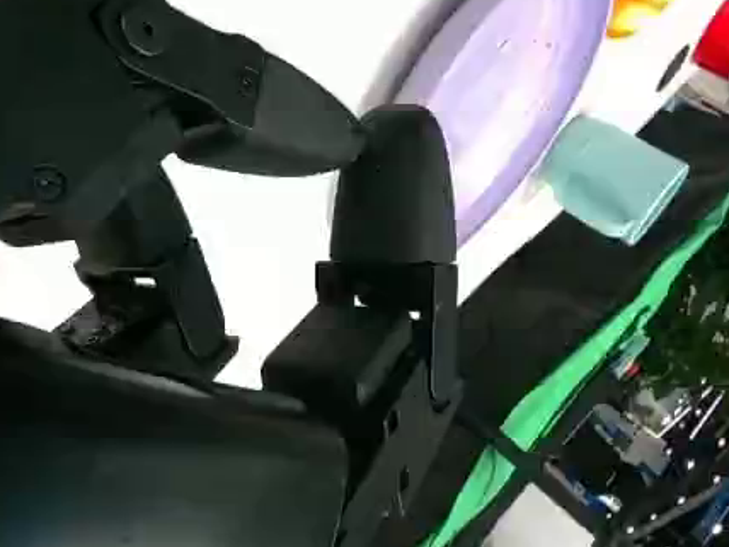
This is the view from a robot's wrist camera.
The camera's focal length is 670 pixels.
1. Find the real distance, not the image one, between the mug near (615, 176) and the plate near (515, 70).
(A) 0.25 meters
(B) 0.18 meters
B
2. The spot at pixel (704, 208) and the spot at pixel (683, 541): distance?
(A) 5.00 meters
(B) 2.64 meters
A
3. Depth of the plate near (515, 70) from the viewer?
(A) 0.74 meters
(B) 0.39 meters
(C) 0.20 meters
B
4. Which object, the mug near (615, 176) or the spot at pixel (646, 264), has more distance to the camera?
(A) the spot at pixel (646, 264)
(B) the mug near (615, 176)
A
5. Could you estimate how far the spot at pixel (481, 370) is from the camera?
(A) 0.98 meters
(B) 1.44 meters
A
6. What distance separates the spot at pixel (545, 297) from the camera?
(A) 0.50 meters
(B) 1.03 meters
B
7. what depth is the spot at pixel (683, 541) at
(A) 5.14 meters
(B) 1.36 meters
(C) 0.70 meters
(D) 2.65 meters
A
